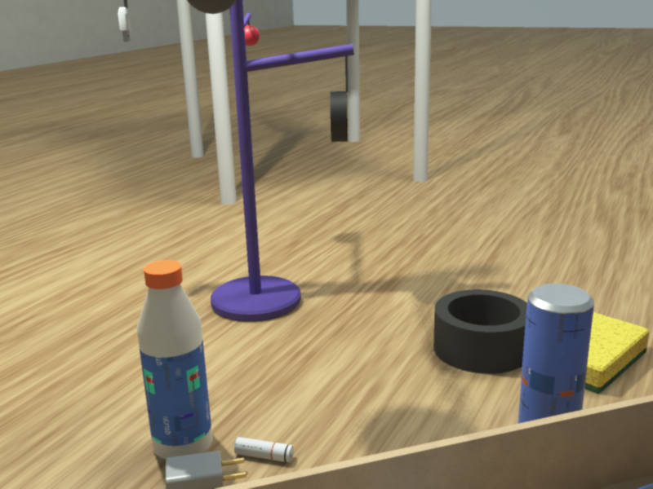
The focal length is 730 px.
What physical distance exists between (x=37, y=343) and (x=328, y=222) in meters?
0.522

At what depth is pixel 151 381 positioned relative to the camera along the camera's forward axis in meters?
0.605

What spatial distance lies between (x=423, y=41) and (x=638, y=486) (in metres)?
0.937

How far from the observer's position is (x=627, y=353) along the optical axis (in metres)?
0.735

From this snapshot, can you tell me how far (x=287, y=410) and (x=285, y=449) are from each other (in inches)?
3.15

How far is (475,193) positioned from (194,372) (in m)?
0.844

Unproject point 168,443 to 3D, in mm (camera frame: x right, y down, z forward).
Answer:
(-135, 170, 623)

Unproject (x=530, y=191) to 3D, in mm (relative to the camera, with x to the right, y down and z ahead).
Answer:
(374, -96, 1335)

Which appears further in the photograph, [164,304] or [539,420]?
[164,304]

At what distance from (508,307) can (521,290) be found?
0.143 meters

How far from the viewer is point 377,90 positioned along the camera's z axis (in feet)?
8.158

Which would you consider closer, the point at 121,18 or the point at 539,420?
the point at 539,420

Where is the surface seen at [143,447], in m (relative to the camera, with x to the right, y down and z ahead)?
(-0.162, 0.180, 0.646)

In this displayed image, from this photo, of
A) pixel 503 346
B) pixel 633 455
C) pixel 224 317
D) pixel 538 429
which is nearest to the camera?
pixel 538 429

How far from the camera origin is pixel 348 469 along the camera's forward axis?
498mm

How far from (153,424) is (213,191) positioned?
81.1 cm

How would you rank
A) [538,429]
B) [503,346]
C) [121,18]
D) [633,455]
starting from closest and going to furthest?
[538,429], [633,455], [503,346], [121,18]

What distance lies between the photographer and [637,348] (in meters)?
0.755

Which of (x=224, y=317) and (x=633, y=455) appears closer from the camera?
(x=633, y=455)

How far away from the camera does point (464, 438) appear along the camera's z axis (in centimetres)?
52.3

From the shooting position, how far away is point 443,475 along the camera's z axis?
52.5cm

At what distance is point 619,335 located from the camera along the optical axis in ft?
2.488

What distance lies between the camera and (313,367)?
0.768 metres
